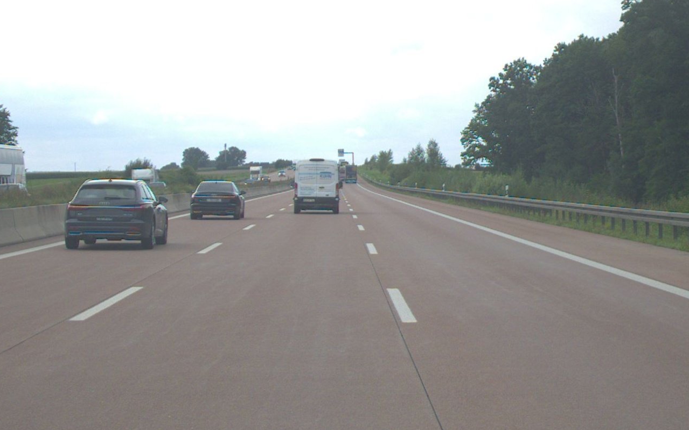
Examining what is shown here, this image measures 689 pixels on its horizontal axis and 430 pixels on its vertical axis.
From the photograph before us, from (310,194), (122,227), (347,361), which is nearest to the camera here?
(347,361)

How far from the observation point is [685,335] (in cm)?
1818

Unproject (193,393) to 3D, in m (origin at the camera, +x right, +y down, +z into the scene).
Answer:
(-1.07, 1.26, 13.13)

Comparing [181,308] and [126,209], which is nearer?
[181,308]

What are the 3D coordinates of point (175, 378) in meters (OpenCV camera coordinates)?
(-1.29, 1.23, 14.08)

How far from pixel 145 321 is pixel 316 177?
60579mm

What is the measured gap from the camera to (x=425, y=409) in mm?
12264

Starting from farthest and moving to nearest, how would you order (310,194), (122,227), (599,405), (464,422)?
(310,194), (122,227), (599,405), (464,422)

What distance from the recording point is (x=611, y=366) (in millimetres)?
14909

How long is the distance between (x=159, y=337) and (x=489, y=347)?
3.25 meters

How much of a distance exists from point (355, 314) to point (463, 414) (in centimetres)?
871

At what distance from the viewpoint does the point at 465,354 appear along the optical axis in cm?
1605

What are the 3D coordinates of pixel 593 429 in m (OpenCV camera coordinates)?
(1.52, 1.31, 11.25)

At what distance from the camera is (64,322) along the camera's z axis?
62.7 ft

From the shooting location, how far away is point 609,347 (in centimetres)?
1671

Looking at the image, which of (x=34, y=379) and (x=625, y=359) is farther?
(x=625, y=359)

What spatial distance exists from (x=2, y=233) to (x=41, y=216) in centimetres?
535

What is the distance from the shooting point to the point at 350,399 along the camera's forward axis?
12.8m

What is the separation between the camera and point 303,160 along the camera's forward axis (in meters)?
80.0

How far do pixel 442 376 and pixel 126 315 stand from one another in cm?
687

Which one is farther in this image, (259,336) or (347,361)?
(259,336)

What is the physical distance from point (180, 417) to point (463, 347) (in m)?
5.37

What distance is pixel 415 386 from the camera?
534 inches
